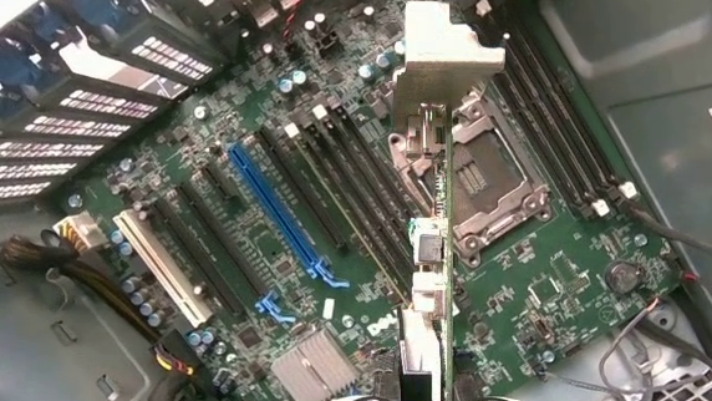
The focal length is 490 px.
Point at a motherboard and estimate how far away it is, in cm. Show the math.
Location: (255, 214)
Opposite edges: (193, 347), (574, 78)
Size in the image = √((574 - 193)² + (347 - 78)²) = 466 px
Actual size ≈ 30.5 cm
Depth = focal length × actual size / size in the image = 490 × 30.5 / 466 = 32.1 cm
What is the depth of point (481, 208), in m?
0.320
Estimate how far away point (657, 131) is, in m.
0.270
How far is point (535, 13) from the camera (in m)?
0.307
